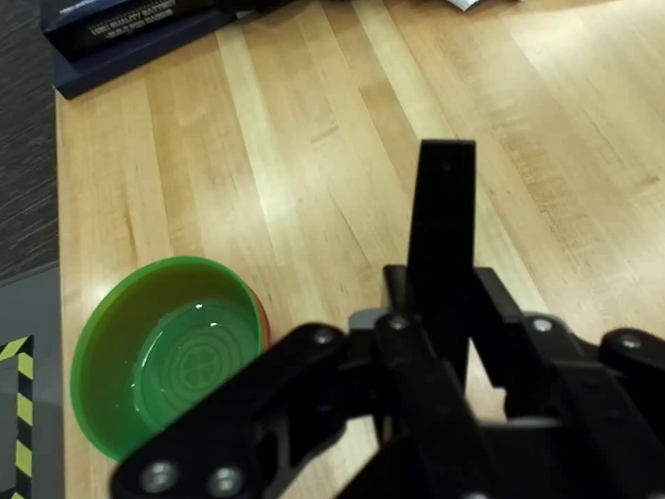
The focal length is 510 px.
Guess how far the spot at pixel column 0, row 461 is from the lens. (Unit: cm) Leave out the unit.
147.0

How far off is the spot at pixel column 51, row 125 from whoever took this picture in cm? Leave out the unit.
208.0

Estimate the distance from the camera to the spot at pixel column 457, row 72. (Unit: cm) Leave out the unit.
41.8

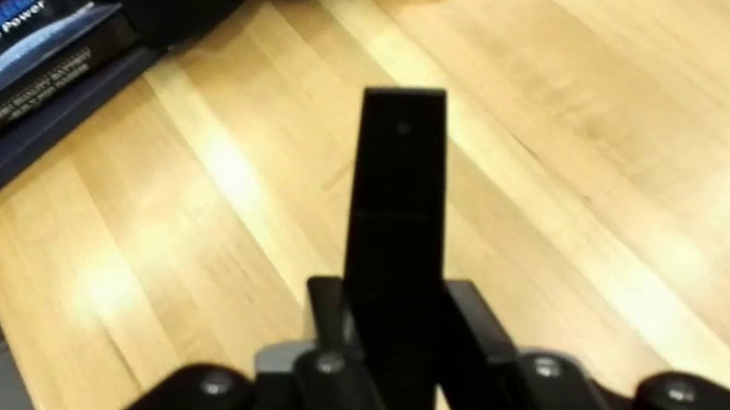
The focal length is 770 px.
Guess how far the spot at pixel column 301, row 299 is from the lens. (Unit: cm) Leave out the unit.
46.4

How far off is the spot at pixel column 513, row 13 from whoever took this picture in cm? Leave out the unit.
51.7

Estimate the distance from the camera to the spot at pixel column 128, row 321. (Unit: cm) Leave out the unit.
48.7

